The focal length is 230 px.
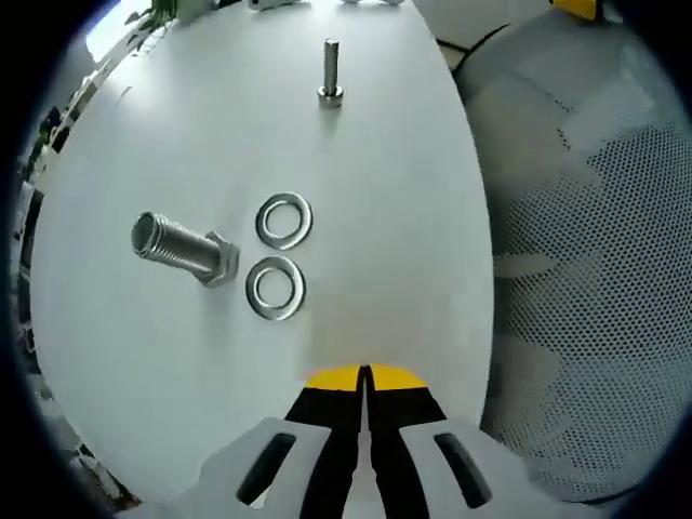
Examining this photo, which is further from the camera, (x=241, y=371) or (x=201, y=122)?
(x=201, y=122)

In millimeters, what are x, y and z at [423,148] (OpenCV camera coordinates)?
(48, -86, 154)

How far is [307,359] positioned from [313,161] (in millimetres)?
127

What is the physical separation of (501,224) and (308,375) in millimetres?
181

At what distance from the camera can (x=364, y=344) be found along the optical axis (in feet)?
0.42

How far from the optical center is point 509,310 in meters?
0.15

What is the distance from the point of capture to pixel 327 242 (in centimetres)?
13.4

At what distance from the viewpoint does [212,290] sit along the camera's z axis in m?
0.12

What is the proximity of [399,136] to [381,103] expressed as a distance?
41 millimetres

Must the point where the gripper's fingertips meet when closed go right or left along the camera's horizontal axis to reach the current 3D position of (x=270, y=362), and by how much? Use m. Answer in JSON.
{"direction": "left", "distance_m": 0.050}

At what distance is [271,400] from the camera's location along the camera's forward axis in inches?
4.54

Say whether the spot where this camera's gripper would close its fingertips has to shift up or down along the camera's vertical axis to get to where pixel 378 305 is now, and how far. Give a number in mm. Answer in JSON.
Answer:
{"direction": "up", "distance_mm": 25}

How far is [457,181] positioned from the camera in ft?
0.50

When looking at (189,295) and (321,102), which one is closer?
(189,295)

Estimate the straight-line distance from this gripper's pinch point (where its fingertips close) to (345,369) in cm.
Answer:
2.7

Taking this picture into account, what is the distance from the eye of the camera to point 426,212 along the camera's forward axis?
0.14m

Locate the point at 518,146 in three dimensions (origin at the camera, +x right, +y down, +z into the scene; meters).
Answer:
(0.155, -0.113, 0.162)

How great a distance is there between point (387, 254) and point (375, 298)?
0.03m

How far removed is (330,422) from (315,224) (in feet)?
0.35

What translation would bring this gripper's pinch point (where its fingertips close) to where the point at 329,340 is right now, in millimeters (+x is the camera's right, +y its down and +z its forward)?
(-15, -6, 1)

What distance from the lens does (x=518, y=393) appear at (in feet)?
0.39

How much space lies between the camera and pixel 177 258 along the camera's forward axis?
8.0 centimetres

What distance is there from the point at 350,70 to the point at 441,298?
0.22 metres

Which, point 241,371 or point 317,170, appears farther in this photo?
point 317,170

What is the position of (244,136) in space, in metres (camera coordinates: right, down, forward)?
(-0.090, -0.098, 0.143)
